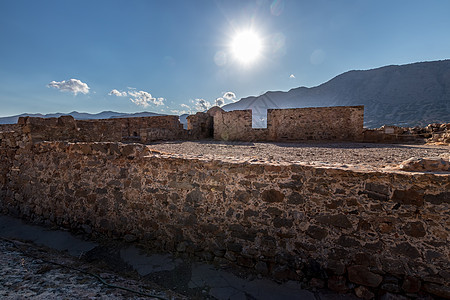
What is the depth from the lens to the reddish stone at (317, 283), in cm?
238.3
